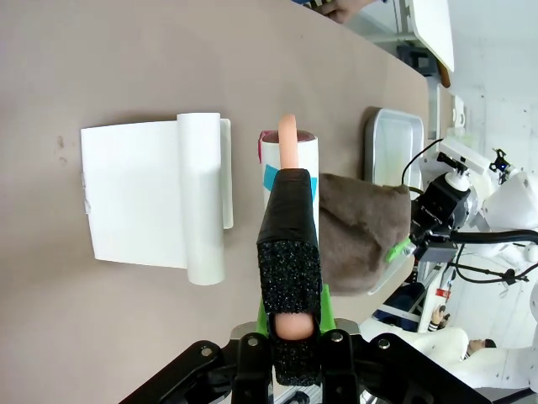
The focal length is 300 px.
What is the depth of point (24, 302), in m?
0.17
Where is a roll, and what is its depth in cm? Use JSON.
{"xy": [200, 160], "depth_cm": 16.8}
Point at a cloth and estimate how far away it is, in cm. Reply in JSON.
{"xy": [365, 216], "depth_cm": 30.7}
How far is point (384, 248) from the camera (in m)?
0.32
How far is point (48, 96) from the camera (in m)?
0.16
